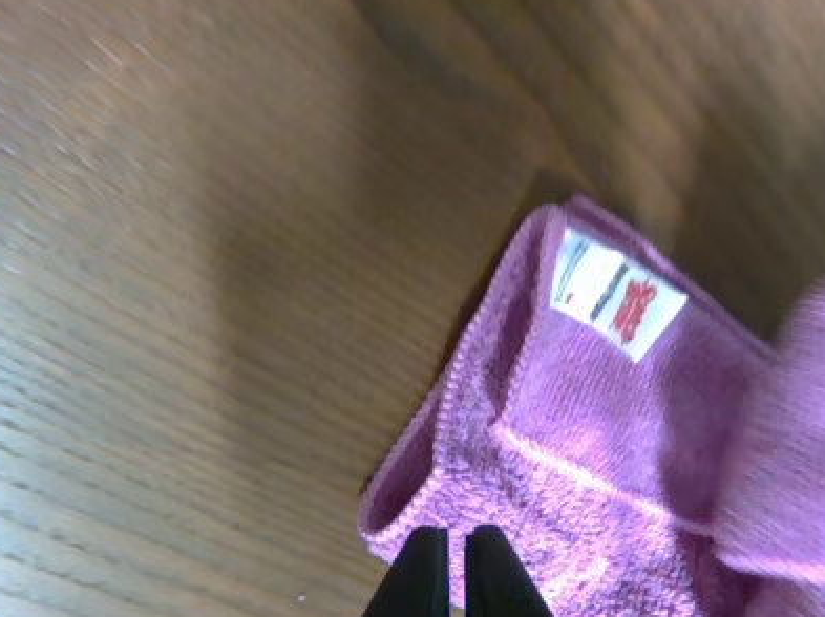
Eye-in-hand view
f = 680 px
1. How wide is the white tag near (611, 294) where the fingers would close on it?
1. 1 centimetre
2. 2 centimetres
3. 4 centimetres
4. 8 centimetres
2
